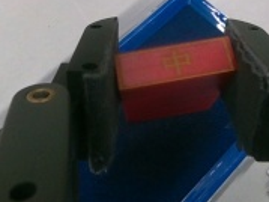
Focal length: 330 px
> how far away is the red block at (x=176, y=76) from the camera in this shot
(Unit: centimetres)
9.6 centimetres
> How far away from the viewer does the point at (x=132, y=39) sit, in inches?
6.5 inches
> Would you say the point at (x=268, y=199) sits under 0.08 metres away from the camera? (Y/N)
N
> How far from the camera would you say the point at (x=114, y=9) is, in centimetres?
19.1 centimetres
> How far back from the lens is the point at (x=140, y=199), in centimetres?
14.3 centimetres
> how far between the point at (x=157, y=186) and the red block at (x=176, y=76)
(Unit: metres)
0.065 metres
